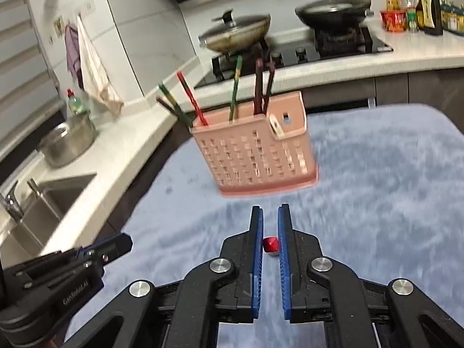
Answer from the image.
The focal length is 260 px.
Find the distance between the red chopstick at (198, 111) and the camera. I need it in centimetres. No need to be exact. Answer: That's 45 centimetres.
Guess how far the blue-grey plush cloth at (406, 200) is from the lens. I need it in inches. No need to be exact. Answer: Roughly 13 inches from the viewpoint.
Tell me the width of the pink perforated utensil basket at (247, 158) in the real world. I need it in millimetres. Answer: The pink perforated utensil basket at (247, 158): about 181 millimetres.
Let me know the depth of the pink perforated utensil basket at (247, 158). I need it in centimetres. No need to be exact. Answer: It's 42 centimetres away.
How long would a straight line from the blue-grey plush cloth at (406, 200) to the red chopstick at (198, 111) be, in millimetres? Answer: Approximately 377 millimetres.
